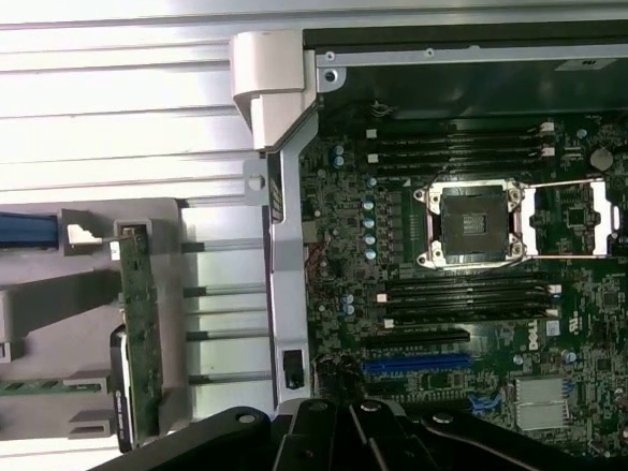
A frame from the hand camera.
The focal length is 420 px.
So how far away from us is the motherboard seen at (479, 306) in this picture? 360mm
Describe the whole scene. An open metal computer case holds a green circuit board with a processor socket, long dark slots and a blue slot. To its left, a grey holder with parts slotted into it sits on a ridged silvery surface. Black gripper parts show along the bottom edge.
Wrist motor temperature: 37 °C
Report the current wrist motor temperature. The wrist motor temperature is 37 °C.
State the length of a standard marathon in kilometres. A standard marathon is about 42.2 kilometres long.
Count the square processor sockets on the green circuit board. One
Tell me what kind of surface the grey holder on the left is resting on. It is resting on a ridged, silvery metal-looking surface.
